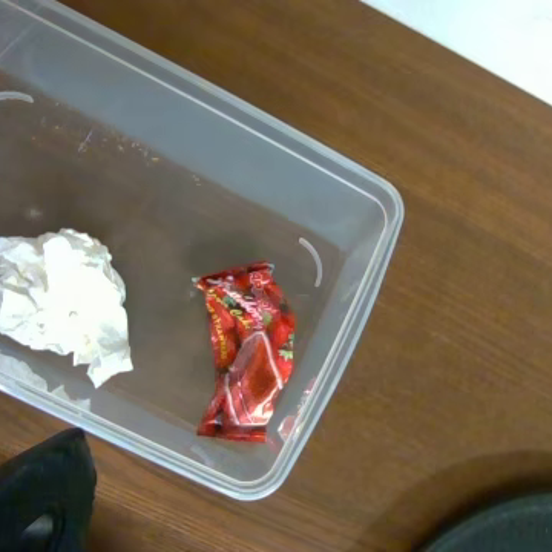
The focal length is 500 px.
| approach-axis distance from the fingertips to the tissue wad (m) | 0.18 |
| L/R offset from the fingertips to the red wrapper (m) | 0.06 left |
| end effector lateral offset to the tissue wad (m) | 0.17 left |
